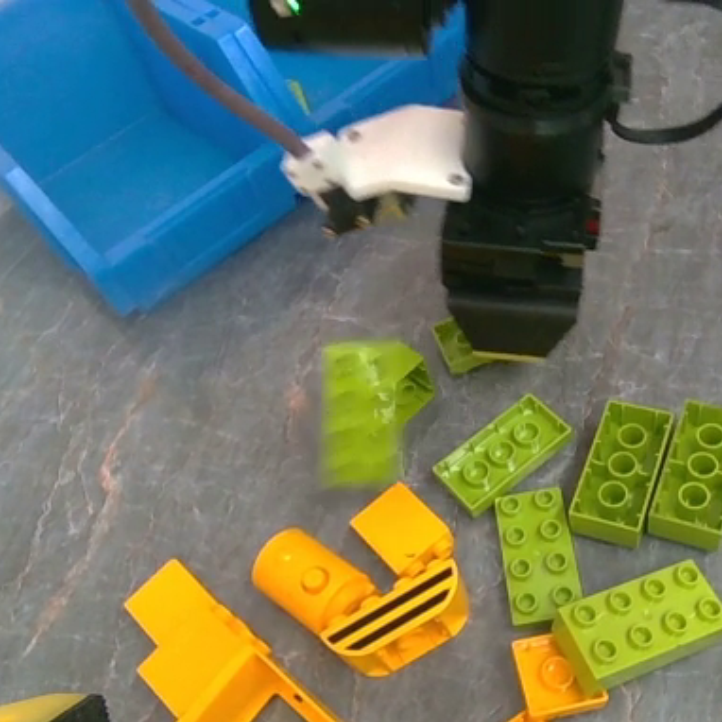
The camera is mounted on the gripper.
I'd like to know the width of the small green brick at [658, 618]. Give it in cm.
3.4 cm.

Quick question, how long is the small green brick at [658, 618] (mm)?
64 mm.

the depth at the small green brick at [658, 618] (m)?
0.293 m.

